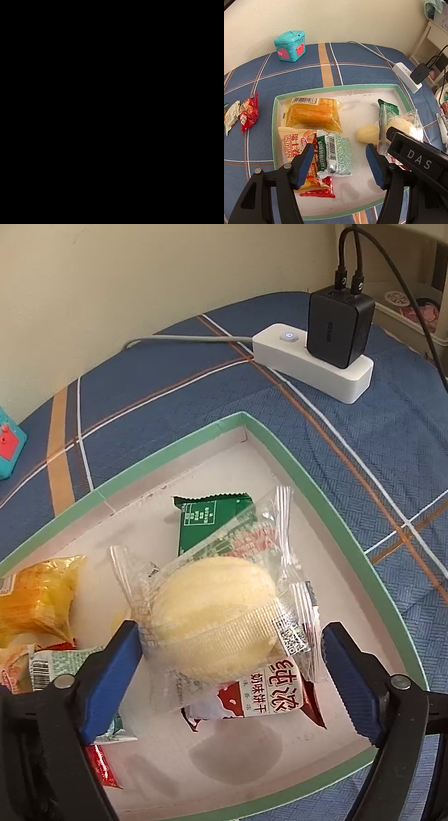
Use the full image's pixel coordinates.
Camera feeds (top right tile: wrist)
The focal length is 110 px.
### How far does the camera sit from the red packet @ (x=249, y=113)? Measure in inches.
Roughly 6.1 inches

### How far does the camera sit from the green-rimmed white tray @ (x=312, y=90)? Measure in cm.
Roughly 20.0 centimeters

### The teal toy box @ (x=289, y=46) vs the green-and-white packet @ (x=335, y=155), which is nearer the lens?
The green-and-white packet

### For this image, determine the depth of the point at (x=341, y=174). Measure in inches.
Roughly 5.3 inches

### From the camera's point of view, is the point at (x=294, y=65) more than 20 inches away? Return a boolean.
False

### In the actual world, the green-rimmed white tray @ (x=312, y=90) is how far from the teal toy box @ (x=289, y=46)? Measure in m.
Roughly 0.160 meters

